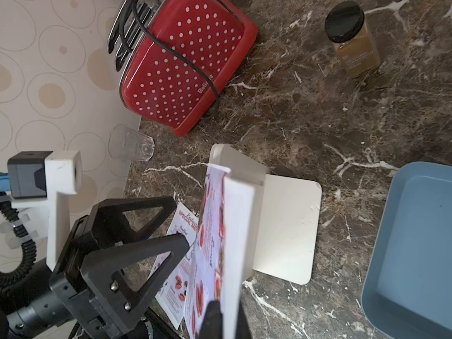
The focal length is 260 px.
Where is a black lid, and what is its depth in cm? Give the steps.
Location: (345, 18)
Edges: (334, 7), (353, 37)
Apparent size = sqrt((353 - 334)^2 + (37 - 7)^2) = 36 px
Real size ≈ 4.4 cm
Distance from the camera = focal length * real size / apparent size = 260 * 4.4 / 36 = 31.8 cm
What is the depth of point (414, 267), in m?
0.312
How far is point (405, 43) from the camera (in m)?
0.359
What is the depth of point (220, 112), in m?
0.563
